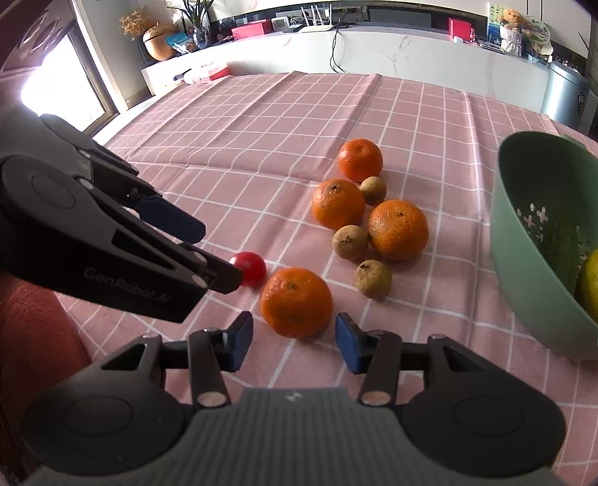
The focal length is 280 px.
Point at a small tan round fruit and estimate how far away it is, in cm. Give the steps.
Pixel: (372, 276)
Edge pixels: (371, 298), (376, 260)
Apparent size = sqrt((376 - 371)^2 + (298 - 260)^2) = 38 px
Real size ≈ 2.5 cm
Depth = focal length * real size / apparent size = 280 * 2.5 / 38 = 18.4 cm
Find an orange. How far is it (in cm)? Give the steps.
Pixel: (295, 304)
Edge pixels: (260, 303), (332, 303)
Apparent size = 332 - 260 = 72 px
Real size ≈ 4.3 cm
Depth = focal length * real size / apparent size = 280 * 4.3 / 72 = 16.7 cm
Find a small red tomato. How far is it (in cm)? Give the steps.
Pixel: (250, 262)
Edge pixels: (241, 251), (259, 284)
Apparent size = sqrt((259 - 241)^2 + (284 - 251)^2) = 38 px
Real size ≈ 2.8 cm
Depth = focal length * real size / apparent size = 280 * 2.8 / 38 = 20.6 cm
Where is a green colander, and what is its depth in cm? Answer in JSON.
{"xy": [522, 238], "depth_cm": 10.8}
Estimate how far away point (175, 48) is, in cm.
160.5
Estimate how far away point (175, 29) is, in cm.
157.7
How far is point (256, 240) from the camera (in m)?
0.239
